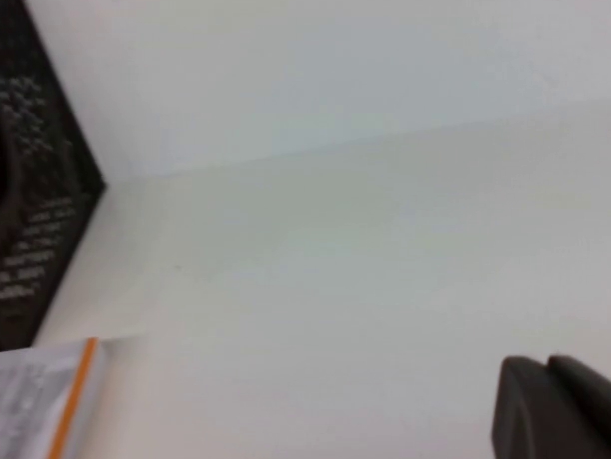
What is the depth value of point <577, 145> in m? A rough figure will do. Answer in a sentence.
Point <577, 145> appears at a camera distance of 0.56 meters.
What is the depth value of point <200, 306> in m? A rough figure will do. Answer in a sentence.
Point <200, 306> appears at a camera distance of 0.48 meters.
What is the depth value of point <273, 220> in m? A rough figure will do. Answer in a sentence.
Point <273, 220> appears at a camera distance of 0.55 meters.
What is the depth value of point <380, 376> in m? A rough figure will do. Answer in a sentence.
Point <380, 376> appears at a camera distance of 0.40 meters.
What is the depth value of point <72, 274> in m? A rough figure will do. Answer in a sentence.
Point <72, 274> appears at a camera distance of 0.54 meters.
What is the depth value of point <371, 307> in m? A rough figure will do. Answer in a sentence.
Point <371, 307> appears at a camera distance of 0.45 meters.
In three-dimensional space, how far apart are point <489, 18> and point <371, 307> in m? A rough figure will do. Answer in a sentence.
The estimated distance from point <371, 307> to point <489, 18> is 0.30 meters.
